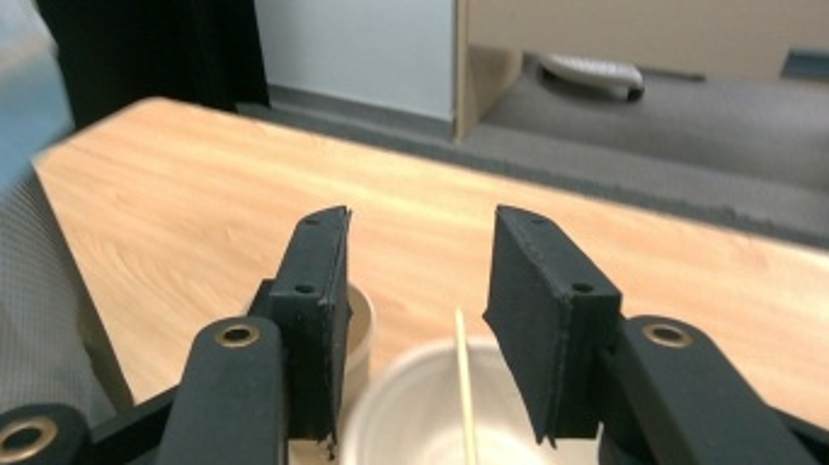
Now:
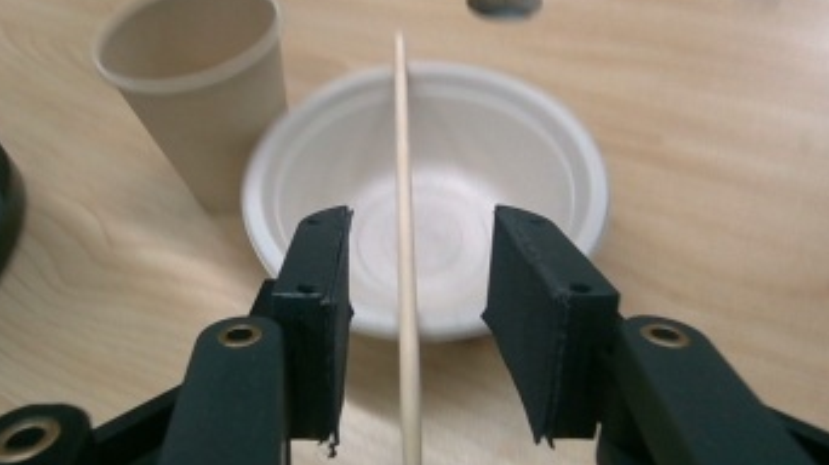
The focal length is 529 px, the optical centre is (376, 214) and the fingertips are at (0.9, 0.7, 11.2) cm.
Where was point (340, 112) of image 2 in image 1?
[413, 379]
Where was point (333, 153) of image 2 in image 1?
[406, 412]
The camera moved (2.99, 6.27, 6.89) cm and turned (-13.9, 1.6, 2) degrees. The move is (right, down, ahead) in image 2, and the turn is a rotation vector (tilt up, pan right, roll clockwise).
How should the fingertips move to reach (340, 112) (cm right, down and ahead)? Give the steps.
Same point in image 1: (413, 379)
Lens distortion: small
Without the rotation = (413, 379) rotated by (13.9, -1.6, -2) degrees = (400, 244)
Shift in y = 244 − 112 = 132 px
Pixels from centre = 244 − 214 = 30 px
Depth = (focal length × move down − pixels from centre × move ahead) / shift = (529 × 6.27 − 30 × 6.89) / 132 = (3316.83 − 206.7) / 132 = 3110.13 / 132 = 23.6 cm
Right of the camera = (x − centre x) × depth / focal length = (340 − 376) × 23.6 / 529 = -1.6 cm
Down from the camera = (y − centre y) × depth / focal length = (112 − 214) × 23.6 / 529 = -4.6 cm
Offset = (right, down, depth) − fingertips = (-1.6, -4.6, 23.6) − (0.9, 0.7, 11.2) = (-2.5, -5.3, 12.4) cm
Is that point where the fingertips would close? no
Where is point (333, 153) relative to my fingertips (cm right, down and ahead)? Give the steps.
Same point in image 1: (406, 412)
Lens distortion: small
Without the rotation = (406, 412) rotated by (13.9, -1.6, -2) degrees = (394, 274)
Shift in y = 274 − 153 = 121 px
Pixels from centre = 274 − 214 = 60 px
Depth = (focal length × move down − pixels from centre × move ahead) / shift = (529 × 6.27 − 60 × 6.89) / 121 = (3316.83 − 413.4) / 121 = 2903.43 / 121 = 24.0 cm
Right of the camera = (x − centre x) × depth / focal length = (333 − 376) × 24.0 / 529 = -2.0 cm
Down from the camera = (y − centre y) × depth / focal length = (153 − 214) × 24.0 / 529 = -2.8 cm
Offset = (right, down, depth) − fingertips = (-2.0, -2.8, 24.0) − (0.9, 0.7, 11.2) = (-2.9, -3.5, 12.8) cm
Is that point where the fingertips would close? no
